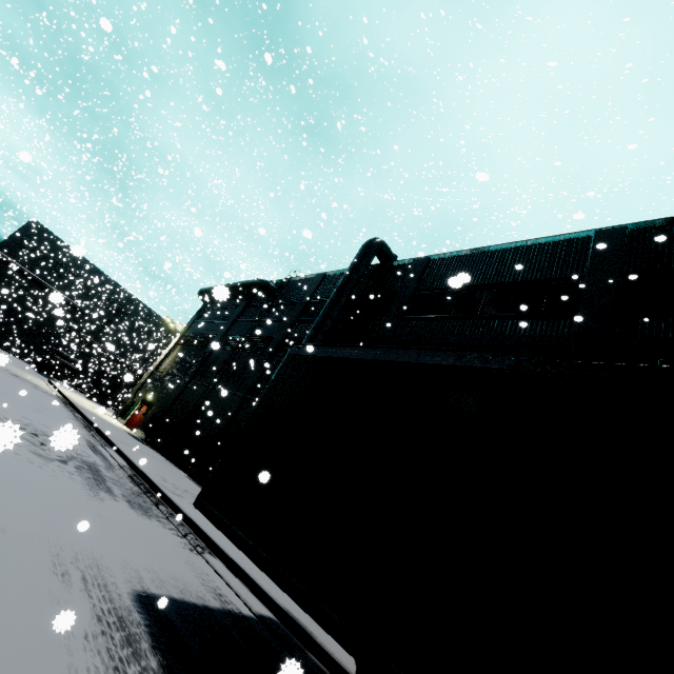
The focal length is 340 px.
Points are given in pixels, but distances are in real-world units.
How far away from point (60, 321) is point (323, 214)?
337 inches

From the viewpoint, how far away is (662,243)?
1138 centimetres

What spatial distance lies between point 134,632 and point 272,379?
3.35m

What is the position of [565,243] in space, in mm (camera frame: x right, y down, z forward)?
(9271, -3790, 13703)

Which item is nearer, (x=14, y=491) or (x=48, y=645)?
(x=48, y=645)

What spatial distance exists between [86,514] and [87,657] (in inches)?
153

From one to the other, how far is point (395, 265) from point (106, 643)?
18.7 meters

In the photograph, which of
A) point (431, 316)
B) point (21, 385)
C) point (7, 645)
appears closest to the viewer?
point (7, 645)

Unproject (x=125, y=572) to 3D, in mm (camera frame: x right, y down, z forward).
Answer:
(-2976, 3318, 4750)

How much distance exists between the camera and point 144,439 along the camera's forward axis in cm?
2291

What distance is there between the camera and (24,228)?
43.2 meters

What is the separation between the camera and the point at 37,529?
457 cm

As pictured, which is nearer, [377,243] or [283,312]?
[377,243]

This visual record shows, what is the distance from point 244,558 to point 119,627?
4.69 metres

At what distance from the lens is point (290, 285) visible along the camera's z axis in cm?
2602

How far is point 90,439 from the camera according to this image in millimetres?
13758

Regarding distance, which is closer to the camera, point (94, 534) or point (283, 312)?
point (94, 534)

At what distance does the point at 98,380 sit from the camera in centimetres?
3841

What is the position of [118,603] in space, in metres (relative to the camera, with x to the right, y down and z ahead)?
(-2.54, 3.10, 3.91)

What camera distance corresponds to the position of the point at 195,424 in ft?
68.2

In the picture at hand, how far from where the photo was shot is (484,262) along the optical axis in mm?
15602

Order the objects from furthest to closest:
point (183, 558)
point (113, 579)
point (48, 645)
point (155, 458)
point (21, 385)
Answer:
1. point (21, 385)
2. point (155, 458)
3. point (183, 558)
4. point (113, 579)
5. point (48, 645)

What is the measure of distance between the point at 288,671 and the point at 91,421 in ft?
64.6
